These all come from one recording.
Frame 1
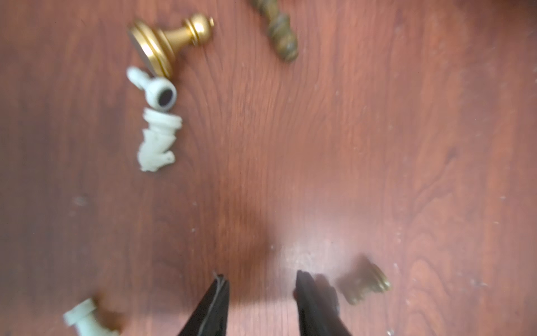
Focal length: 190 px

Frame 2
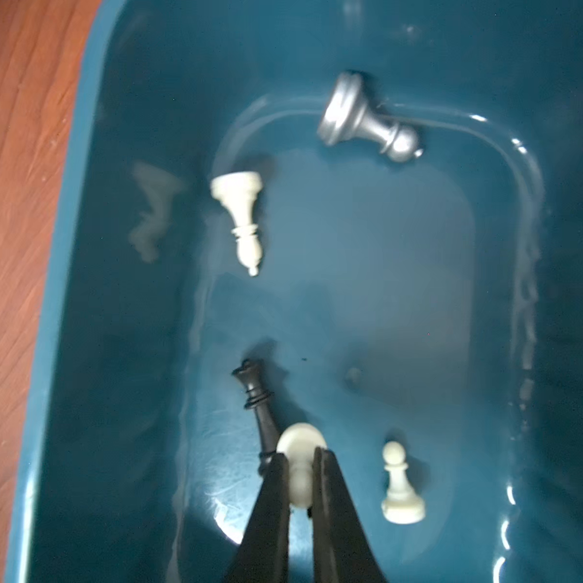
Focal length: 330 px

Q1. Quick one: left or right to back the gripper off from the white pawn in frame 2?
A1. Left

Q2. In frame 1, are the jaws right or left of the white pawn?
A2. Right

